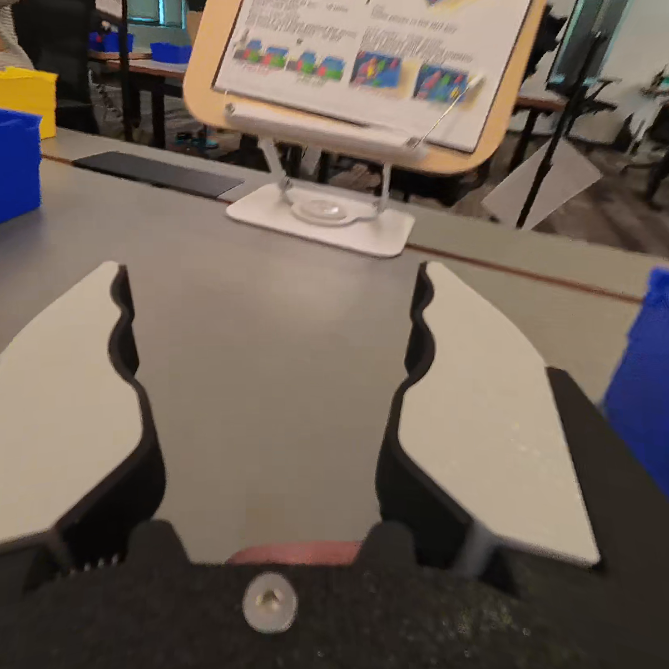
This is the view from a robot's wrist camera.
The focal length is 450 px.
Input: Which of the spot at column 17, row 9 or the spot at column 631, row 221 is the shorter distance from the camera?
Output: The spot at column 17, row 9.
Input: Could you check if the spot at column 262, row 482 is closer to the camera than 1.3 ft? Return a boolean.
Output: True
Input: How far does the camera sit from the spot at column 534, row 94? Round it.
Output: Roughly 7 ft.
